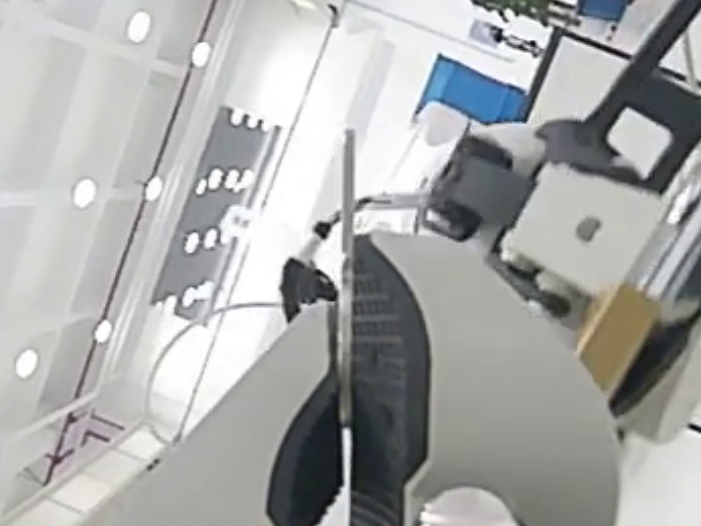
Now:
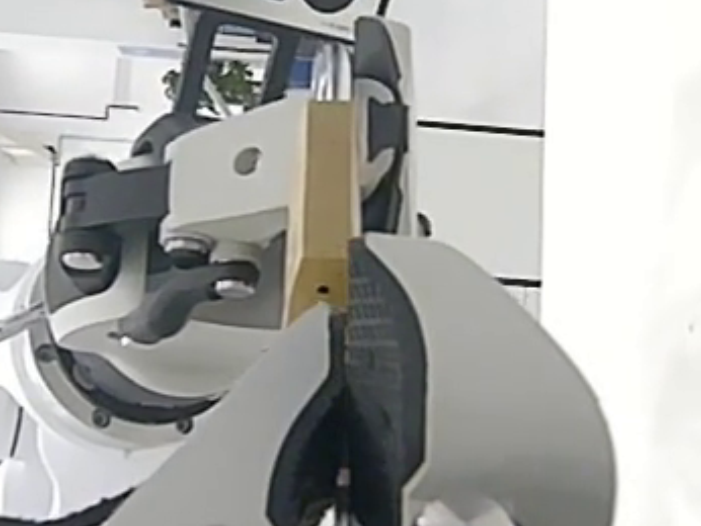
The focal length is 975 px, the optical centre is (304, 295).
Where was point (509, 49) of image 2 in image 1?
out of view
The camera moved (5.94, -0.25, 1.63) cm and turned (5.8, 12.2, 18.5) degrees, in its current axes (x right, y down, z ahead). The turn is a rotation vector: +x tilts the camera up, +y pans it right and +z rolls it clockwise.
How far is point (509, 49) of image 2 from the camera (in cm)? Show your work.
Same point in image 1: out of view, so can't triangulate
Depth ≈ 337.2 cm
